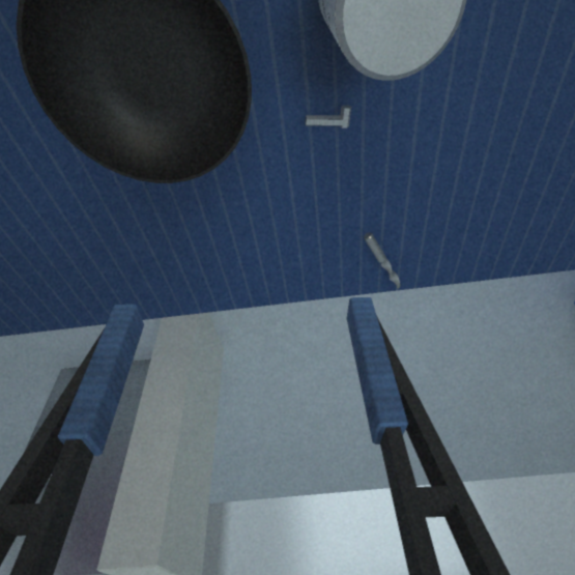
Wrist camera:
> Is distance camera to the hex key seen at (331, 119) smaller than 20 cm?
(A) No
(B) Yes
A
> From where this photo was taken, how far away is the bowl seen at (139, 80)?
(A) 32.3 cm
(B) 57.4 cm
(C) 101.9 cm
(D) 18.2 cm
A
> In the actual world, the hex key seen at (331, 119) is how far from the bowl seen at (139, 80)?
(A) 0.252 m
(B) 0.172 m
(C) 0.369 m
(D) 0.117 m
B
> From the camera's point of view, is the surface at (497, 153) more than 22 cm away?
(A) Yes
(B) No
A
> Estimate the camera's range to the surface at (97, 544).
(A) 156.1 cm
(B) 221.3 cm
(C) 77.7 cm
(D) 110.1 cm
A
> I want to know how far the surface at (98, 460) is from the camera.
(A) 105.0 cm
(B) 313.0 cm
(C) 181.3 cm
C
